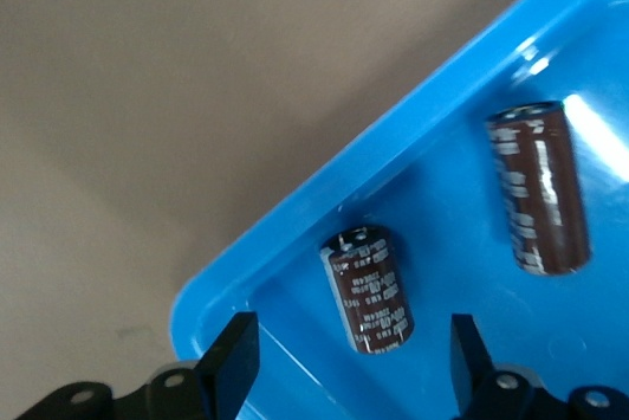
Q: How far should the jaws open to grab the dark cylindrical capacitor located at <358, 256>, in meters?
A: About 0.026 meters.
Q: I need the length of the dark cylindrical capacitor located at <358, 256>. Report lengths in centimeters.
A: My estimate is 5.1 centimeters.
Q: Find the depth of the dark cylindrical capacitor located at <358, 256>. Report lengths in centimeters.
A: Depth: 17.6 centimeters.
